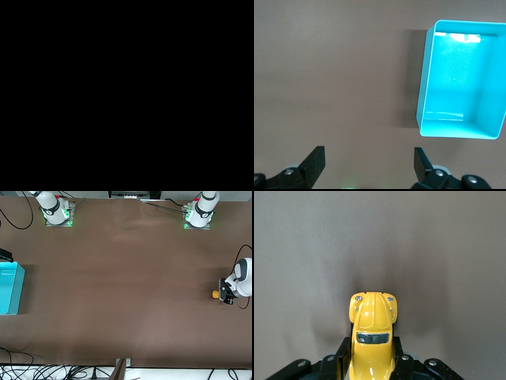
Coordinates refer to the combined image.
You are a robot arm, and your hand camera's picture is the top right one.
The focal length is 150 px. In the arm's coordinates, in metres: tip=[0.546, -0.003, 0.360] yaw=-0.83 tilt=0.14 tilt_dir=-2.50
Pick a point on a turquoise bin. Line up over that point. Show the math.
Turquoise bin: pixel (424, 98)
Spot straight below the gripper: (378, 85)
Error right in the picture ≈ 0.131 m
Error up in the picture ≈ -0.020 m
Picture right, in the arm's axes = (cos(yaw), sin(yaw)) = (cos(-0.83), sin(-0.83)) = (0.675, -0.738)
Picture up, in the arm's axes = (-sin(yaw), cos(yaw)) = (0.738, 0.675)
Move = error right · picture right + error up · picture up = 0.131 · (0.675, -0.738) + (-0.020) · (0.738, 0.675) = (0.074, -0.110) m
Target = tip + move = (0.546, -0.003) + (0.074, -0.110) = (0.620, -0.113) m
Distance to move = √(0.074² + (-0.110)²) = 0.133 m
Already lined up (within 0.02 m)? 0.133 ≥ 0.02, so no
